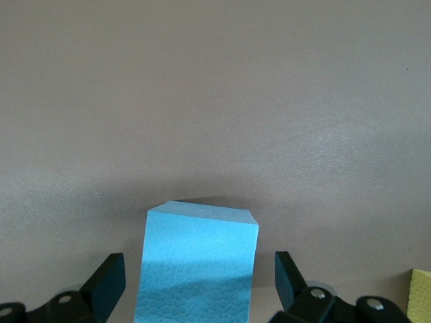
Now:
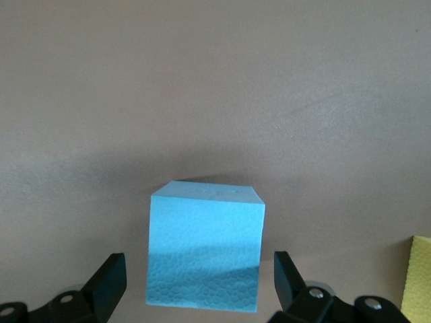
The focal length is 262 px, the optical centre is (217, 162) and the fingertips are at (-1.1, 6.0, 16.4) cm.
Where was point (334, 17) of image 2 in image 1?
[330, 54]
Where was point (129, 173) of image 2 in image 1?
[129, 191]
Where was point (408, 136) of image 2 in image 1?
[403, 167]
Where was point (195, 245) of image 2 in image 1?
[188, 262]
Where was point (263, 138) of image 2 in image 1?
[261, 163]
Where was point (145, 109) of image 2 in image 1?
[149, 130]
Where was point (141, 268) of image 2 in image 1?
[133, 288]
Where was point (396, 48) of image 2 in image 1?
[388, 84]
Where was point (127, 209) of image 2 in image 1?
[124, 227]
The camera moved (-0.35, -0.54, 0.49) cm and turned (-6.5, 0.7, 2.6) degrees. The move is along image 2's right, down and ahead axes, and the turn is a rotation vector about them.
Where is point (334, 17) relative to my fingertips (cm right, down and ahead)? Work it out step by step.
In image 1: (330, 54)
Lens distortion: small
Without the rotation = (330, 54) rotated by (6.5, -0.7, -2.6) degrees = (327, 13)
Parallax in x = 327 - 334 = -7 px, too small to triangulate
Depth by eye ≈ 18.5 cm
Right of the camera ≈ 8.4 cm
Down from the camera ≈ -10.4 cm
Offset = (right, down, depth) - fingertips = (8.4, -10.4, 18.5) - (-1.1, 6.0, 16.4) = (9.5, -16.4, 2.1) cm
Between the fingers? no
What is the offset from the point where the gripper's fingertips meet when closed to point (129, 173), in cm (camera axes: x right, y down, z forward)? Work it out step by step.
In image 1: (129, 191)
Lens distortion: small
Without the rotation = (129, 191) rotated by (6.5, -0.7, -2.6) degrees = (127, 165)
Parallax in y = 165 - 173 = -8 px, too small to triangulate
Depth by eye ≈ 19.4 cm
Right of the camera = (x - centre x) · depth / focal length = (129 - 217) · 19.4 / 262 = -6.5 cm
Down from the camera = (y - centre y) · depth / focal length = (173 - 162) · 19.4 / 262 = 0.8 cm
Offset = (right, down, depth) - fingertips = (-6.5, 0.8, 19.4) - (-1.1, 6.0, 16.4) = (-5.4, -5.2, 3.0) cm
Between the fingers? no
